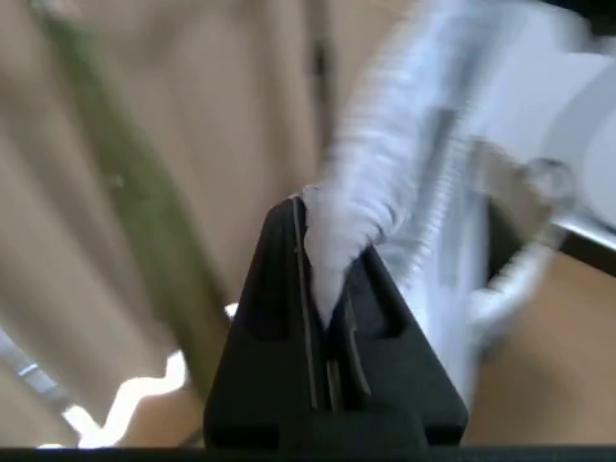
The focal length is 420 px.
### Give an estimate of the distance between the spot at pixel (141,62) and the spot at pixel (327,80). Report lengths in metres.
About 0.409 metres.

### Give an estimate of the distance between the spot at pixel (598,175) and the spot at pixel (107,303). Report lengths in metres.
About 1.214 metres.

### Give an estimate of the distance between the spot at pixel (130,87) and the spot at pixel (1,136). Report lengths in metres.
About 0.196 metres.

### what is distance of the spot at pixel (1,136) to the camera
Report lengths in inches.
I'd estimate 21.3 inches.

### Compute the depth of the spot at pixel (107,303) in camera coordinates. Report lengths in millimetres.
Depth: 794 millimetres.

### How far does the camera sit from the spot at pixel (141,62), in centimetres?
It's 62.3 centimetres away.

